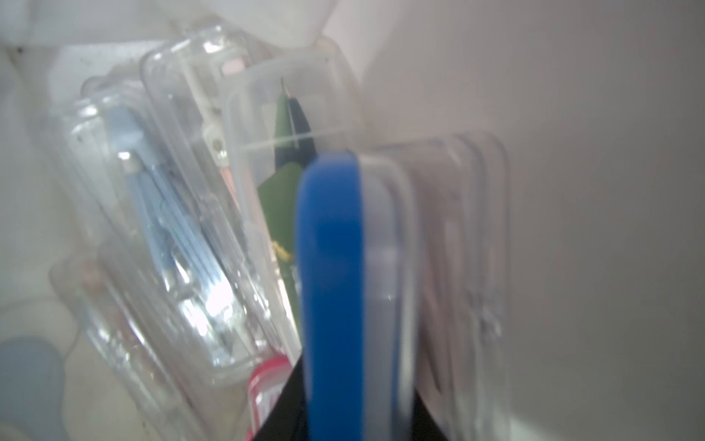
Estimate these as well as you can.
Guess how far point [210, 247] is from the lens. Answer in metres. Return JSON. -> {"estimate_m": 0.105}
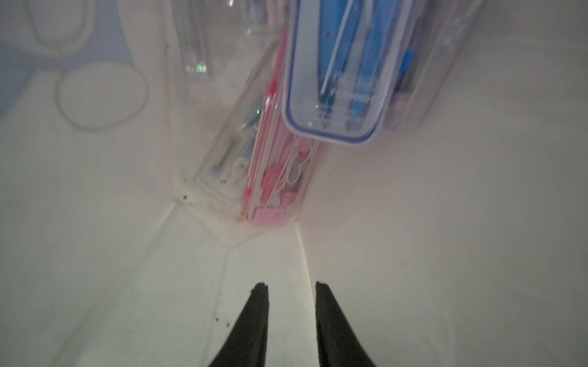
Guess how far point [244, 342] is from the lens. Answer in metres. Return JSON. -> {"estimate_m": 0.063}
